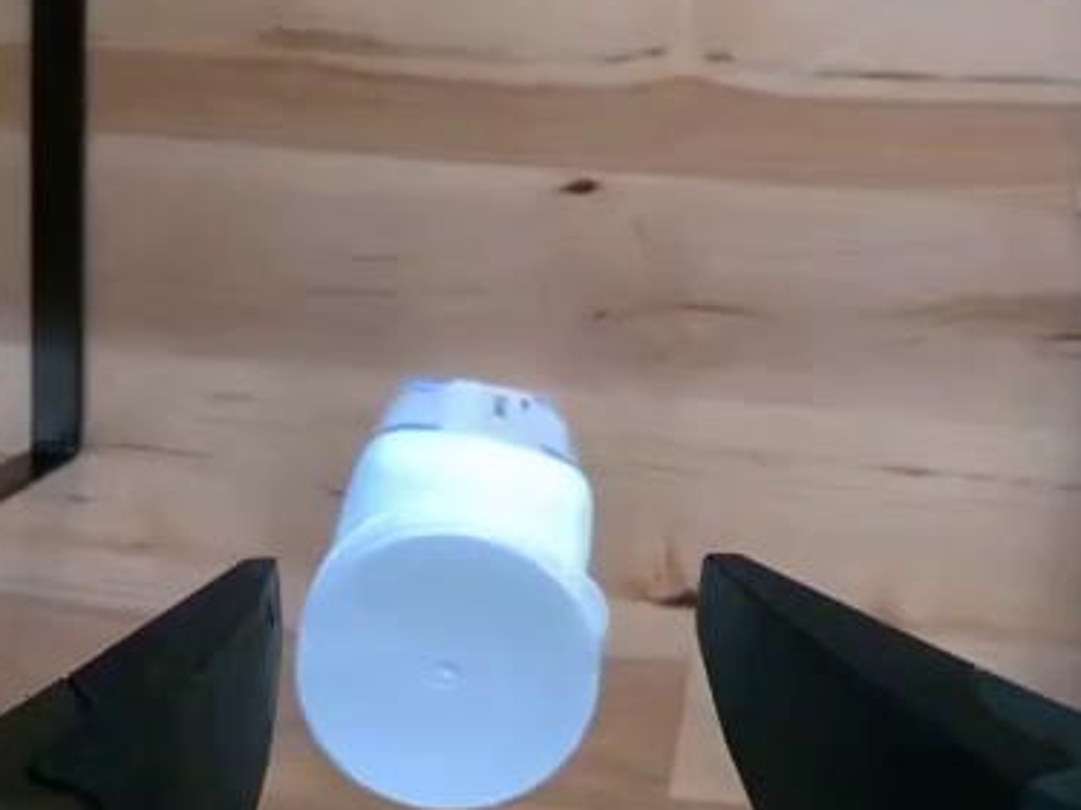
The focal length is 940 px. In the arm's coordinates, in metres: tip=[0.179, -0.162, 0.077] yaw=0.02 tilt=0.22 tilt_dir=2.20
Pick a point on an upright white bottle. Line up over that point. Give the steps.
Upright white bottle: at (448, 638)
Spot straight below the gripper: (509, 569)
Error right in the image ≈ -0.007 m
Error up in the image ≈ -0.010 m
Image right, in the arm's axes = (cos(yaw), sin(yaw)) = (cos(0.02), sin(0.02)) = (1.000, 0.020)
Image up, in the arm's axes = (-sin(yaw), cos(yaw)) = (-0.020, 1.000)
Move = error right × image right + error up × image up = -0.007 × (1.000, 0.020) + (-0.010) × (-0.020, 1.000) = (-0.007, -0.010) m
New position = tip + move = (0.179, -0.162) + (-0.007, -0.010) = (0.172, -0.172) m
Length of the move = √((-0.007)² + (-0.010)²) = 0.012 m
Lined up before moving (within 0.02 m)? 0.012 < 0.02, so yes
